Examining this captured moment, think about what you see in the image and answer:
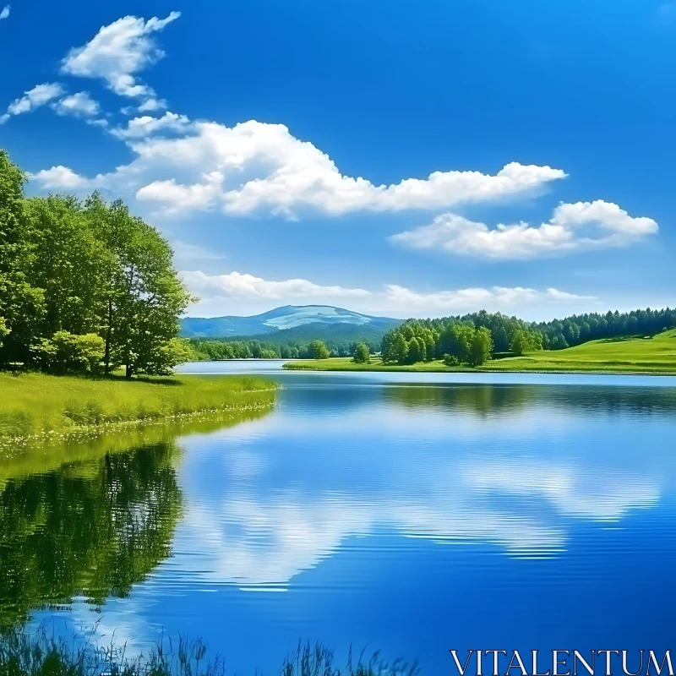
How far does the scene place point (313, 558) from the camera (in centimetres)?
1485

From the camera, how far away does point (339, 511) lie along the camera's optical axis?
1934cm

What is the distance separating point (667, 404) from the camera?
202ft

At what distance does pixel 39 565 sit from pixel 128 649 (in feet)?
15.7

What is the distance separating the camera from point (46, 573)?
43.7ft

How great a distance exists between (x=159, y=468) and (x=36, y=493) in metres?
5.85

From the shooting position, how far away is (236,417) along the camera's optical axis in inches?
1973

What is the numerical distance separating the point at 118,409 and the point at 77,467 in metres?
16.9

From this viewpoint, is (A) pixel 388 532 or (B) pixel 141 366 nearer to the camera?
(A) pixel 388 532

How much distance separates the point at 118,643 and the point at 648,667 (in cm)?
751

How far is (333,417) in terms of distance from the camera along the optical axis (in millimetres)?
49375

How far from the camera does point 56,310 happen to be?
56.9 meters

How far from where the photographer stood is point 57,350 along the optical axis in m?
53.7

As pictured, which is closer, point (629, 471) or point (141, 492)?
point (141, 492)

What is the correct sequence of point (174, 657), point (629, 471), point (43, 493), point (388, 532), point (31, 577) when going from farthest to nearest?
point (629, 471) > point (43, 493) > point (388, 532) > point (31, 577) > point (174, 657)

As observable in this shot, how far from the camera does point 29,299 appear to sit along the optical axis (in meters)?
50.9

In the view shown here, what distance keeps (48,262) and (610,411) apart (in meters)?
46.4

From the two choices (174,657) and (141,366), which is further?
(141,366)

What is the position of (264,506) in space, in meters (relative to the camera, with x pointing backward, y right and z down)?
(-19.92, -2.09, 4.77)

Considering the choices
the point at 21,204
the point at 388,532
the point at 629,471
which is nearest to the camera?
the point at 388,532

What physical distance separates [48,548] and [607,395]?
230 feet

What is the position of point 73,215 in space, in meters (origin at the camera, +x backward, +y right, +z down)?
(-64.00, -24.02, -11.18)

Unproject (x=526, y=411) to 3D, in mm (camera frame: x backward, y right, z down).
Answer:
(-53844, 14386, 5657)
